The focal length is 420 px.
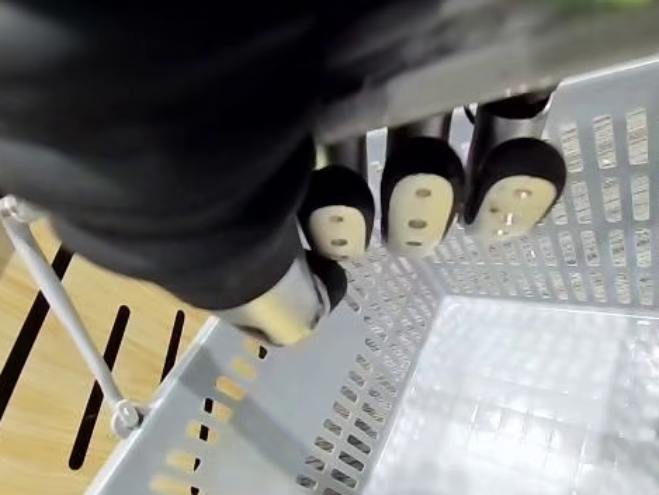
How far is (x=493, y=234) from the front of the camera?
10.3 cm

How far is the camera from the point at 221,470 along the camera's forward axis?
0.756 ft

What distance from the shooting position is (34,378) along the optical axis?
417 mm

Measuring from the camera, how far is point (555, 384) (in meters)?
0.294

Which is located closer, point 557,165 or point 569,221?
point 557,165

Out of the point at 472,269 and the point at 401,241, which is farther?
the point at 472,269

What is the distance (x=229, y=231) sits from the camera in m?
0.065

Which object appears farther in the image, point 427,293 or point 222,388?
point 427,293

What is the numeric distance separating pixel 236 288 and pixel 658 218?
0.817 ft

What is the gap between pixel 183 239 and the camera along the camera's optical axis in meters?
0.063

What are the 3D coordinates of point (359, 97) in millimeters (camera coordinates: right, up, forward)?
(4, 21, 61)

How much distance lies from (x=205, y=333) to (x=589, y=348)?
0.259m

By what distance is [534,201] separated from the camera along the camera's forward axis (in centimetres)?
9.2

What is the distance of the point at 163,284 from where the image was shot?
0.244 feet

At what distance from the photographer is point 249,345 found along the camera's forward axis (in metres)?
0.242

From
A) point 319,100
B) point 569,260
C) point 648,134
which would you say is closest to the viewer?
point 319,100

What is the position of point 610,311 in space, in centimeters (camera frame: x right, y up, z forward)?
(20.0, -4.6, 29.6)

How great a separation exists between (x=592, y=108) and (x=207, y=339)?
228mm

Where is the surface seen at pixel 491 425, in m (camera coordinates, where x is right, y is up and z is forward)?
(0.118, -0.129, 0.301)

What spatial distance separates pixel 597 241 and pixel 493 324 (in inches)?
4.25

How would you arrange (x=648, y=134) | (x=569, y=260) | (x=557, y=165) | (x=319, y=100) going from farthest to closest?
(x=569, y=260)
(x=648, y=134)
(x=557, y=165)
(x=319, y=100)

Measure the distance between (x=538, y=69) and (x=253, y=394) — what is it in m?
0.233

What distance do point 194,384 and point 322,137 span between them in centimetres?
18.8
